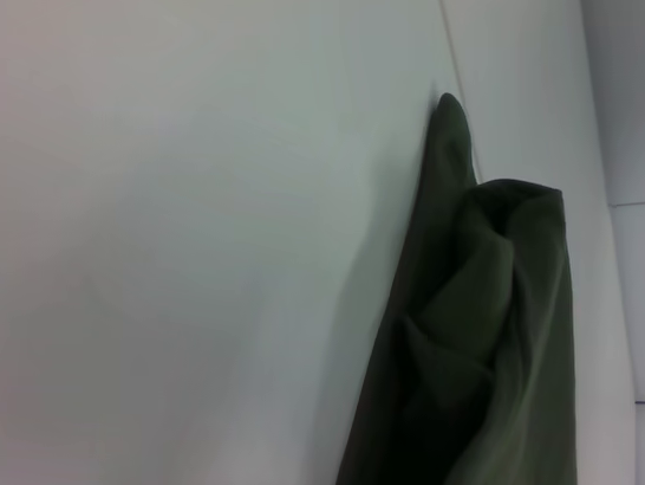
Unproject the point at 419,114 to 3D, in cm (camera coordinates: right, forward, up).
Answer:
(4.0, 29.6, 5.2)

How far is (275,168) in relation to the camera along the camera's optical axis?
0.607 ft

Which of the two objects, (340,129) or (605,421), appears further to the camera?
(605,421)

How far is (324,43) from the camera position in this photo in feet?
0.714

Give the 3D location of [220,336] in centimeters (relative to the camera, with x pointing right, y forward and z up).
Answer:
(-2.2, 15.7, -2.1)

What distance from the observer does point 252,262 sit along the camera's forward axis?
0.560 feet

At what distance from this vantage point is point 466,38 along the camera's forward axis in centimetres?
37.3

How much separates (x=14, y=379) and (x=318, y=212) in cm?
11.2

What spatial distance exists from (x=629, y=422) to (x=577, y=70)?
0.547 meters

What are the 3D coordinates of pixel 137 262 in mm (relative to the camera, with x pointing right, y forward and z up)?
(-35, 134, -4)

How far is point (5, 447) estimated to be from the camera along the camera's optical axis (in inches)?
4.13

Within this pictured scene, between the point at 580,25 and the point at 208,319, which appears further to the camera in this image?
the point at 580,25

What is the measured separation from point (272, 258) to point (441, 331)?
82 millimetres

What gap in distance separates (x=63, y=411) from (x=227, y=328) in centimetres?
4.9

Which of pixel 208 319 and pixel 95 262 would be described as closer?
pixel 95 262

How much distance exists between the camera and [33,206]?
11.3 centimetres

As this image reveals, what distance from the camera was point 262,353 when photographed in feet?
0.565

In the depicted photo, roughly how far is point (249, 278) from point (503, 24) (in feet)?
1.147

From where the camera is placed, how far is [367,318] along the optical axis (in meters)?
0.232

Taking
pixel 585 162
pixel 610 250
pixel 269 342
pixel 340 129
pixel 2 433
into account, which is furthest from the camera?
pixel 610 250

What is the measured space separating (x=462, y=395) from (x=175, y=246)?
11.6 centimetres

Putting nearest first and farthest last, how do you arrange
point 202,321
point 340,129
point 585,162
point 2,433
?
point 2,433, point 202,321, point 340,129, point 585,162

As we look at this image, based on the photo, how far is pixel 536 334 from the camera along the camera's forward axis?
0.799 ft
